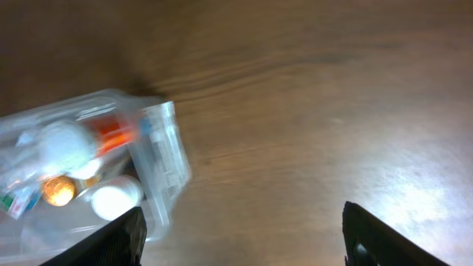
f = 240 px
How far does the container at (37, 236) sit to either side of the jaws in mm? Number only. Use signs: + is right.

-303

on the wrist cam picture how far up or down is the container at (37, 236) from where the fingers aim
Report lengths in mm. Number only. Positive means up.

-225

Forward gap along the approach axis between gripper tips and the container at (37, 236) in mm? Number only.

191

